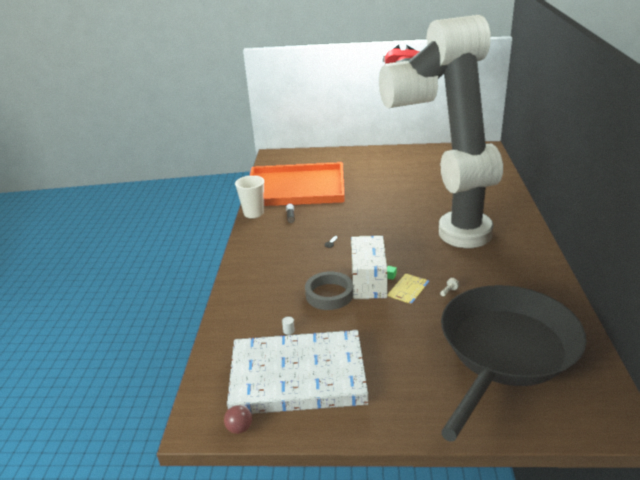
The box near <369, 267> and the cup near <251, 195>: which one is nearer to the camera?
The box
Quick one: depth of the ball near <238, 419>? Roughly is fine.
~88 centimetres
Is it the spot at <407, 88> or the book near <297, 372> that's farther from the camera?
The spot at <407, 88>
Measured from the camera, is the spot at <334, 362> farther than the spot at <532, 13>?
No
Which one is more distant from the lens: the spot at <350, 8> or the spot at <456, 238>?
The spot at <350, 8>
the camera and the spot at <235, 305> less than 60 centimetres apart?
No
